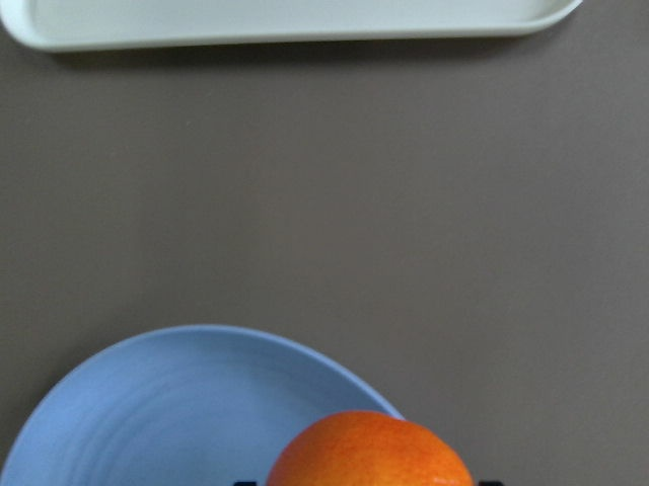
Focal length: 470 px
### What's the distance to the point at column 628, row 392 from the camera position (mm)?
I'd estimate 203 mm.

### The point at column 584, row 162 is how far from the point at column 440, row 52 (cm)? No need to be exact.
Roughly 8 cm in a straight line.

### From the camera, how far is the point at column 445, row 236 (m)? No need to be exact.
Estimated at 0.22 m.

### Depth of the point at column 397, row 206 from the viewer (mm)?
225 mm.

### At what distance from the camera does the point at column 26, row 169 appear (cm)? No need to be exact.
Estimated at 26 cm.

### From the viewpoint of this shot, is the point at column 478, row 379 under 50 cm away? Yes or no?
Yes

